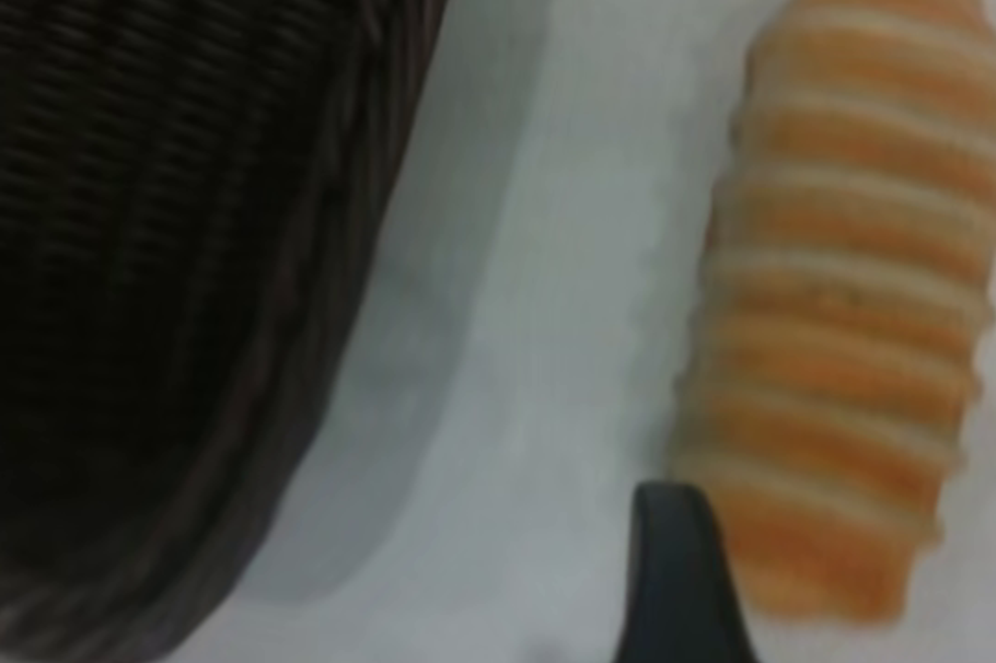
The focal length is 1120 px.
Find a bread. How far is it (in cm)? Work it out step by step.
Position in the image: (831, 385)
Opposite edges: (701, 265), (992, 319)
Size in pixels = √((992 - 701)² + (319 - 265)²) = 296 px
Real size ≈ 6.3 cm
Depth = focal length × real size / size in pixels = 1120 × 6.3 / 296 = 23.8 cm
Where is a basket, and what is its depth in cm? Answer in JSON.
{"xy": [159, 41], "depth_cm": 32.3}
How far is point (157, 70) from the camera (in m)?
0.32
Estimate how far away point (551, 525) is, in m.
0.28
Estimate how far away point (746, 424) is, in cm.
24.1
